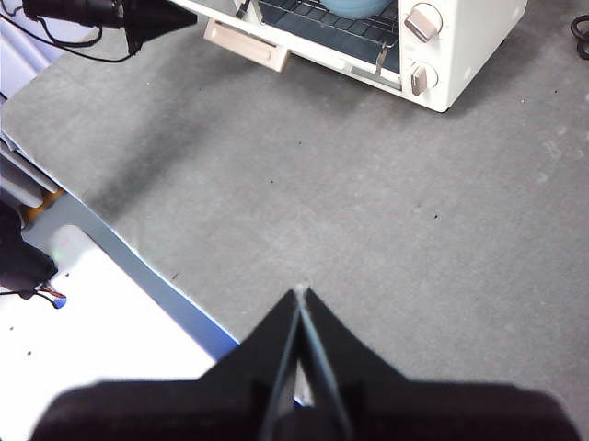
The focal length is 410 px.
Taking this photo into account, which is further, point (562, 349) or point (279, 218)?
point (279, 218)

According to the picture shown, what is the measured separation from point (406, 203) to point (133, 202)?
0.379 m

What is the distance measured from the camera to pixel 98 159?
65.3 cm

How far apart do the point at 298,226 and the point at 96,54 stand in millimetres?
560

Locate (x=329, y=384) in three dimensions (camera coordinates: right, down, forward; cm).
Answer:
(0.5, 3.2, 8.0)

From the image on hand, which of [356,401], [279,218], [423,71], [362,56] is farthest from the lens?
[362,56]

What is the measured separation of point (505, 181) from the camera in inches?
19.60

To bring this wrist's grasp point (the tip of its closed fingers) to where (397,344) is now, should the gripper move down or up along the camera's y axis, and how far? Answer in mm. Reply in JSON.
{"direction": "down", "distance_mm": 106}

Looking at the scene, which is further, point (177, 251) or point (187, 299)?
point (177, 251)

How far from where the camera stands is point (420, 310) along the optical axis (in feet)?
1.466

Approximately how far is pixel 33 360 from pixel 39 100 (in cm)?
48.2

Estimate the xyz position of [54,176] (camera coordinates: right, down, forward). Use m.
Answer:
(-0.387, -0.067, 0.653)

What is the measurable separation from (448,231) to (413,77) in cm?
18.4

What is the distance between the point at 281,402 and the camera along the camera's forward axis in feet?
0.287

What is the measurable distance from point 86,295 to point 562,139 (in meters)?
0.629

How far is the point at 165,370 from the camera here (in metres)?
0.473

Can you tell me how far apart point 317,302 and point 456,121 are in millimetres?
503

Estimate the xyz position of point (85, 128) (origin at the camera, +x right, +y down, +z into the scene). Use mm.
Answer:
(-360, -152, 693)

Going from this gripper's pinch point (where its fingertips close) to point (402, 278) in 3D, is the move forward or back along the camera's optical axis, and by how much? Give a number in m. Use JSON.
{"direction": "forward", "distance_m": 0.333}

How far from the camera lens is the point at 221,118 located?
2.111 feet

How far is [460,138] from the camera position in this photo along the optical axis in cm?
53.9

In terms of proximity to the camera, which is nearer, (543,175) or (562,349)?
(562,349)

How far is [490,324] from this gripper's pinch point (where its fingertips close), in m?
0.359

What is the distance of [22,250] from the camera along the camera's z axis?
0.526 meters

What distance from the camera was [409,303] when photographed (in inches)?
17.83

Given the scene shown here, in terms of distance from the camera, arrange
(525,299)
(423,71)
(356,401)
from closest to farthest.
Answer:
(356,401), (525,299), (423,71)

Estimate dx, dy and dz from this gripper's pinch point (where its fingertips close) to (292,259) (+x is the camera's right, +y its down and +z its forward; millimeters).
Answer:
(-12, 24, 373)
